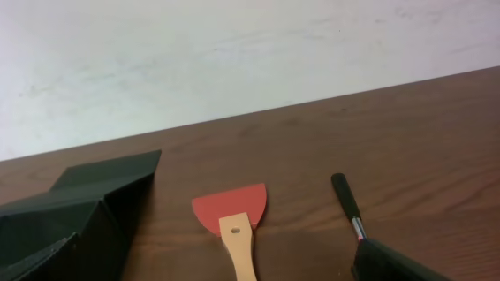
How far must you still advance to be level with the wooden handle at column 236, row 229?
Approx. 186 millimeters.
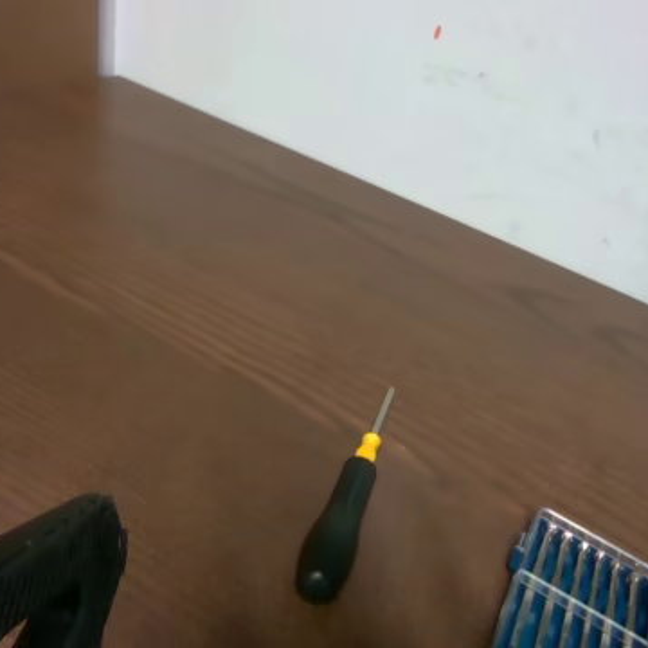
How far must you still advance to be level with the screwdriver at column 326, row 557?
Approx. 111 millimeters.
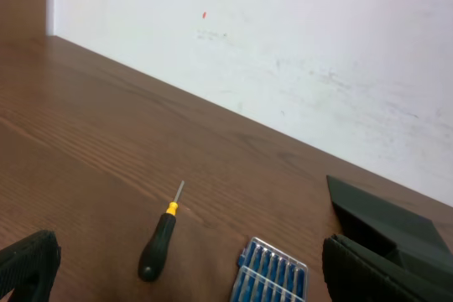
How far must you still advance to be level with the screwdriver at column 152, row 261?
Approx. 109 millimeters.
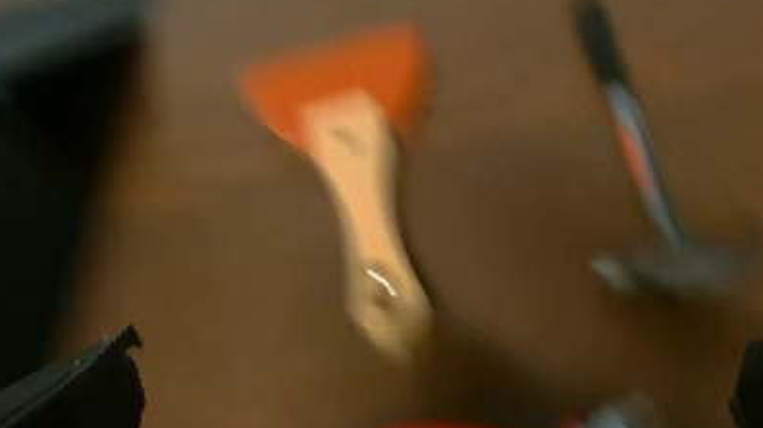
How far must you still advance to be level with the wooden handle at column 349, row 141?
Approx. 193 millimeters.
